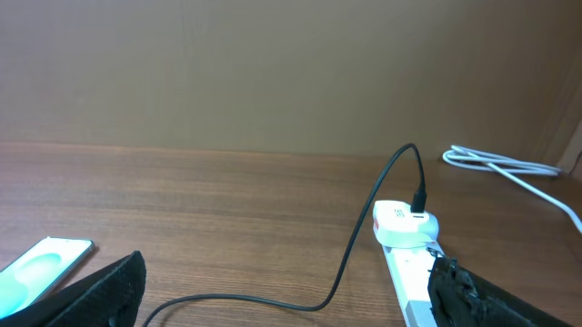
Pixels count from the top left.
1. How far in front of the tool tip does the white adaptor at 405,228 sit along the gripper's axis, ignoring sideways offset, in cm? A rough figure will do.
20 cm more.
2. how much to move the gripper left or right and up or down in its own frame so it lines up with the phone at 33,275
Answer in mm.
The sideways and vertical offset from the gripper's axis to the phone at 33,275 is 271 mm to the left and 167 mm down.
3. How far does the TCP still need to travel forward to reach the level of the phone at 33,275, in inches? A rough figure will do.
I'd say 6 in.
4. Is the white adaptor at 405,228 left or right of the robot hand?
Looks like right.
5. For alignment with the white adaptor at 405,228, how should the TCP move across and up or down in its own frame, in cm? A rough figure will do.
The gripper should go 13 cm to the right and 13 cm down.
